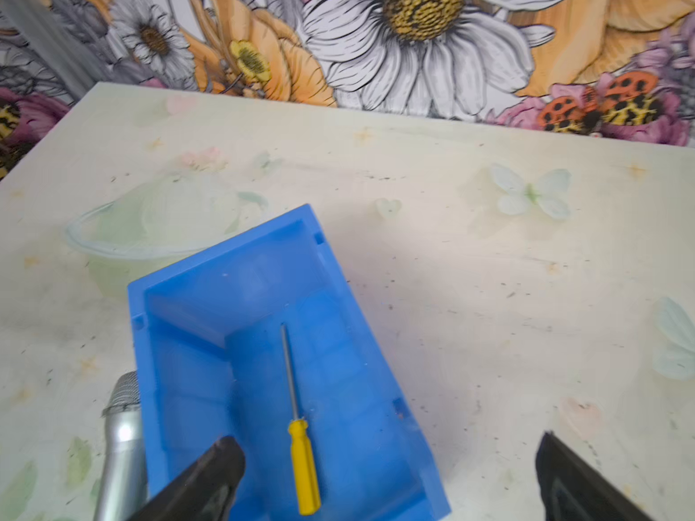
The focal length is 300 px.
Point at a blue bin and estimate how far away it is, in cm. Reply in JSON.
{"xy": [189, 368], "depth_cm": 24.2}
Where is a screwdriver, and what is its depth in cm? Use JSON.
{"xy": [304, 465], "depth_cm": 25.9}
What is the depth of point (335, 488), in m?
0.26
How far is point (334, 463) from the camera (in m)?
0.27
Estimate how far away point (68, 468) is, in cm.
28.0
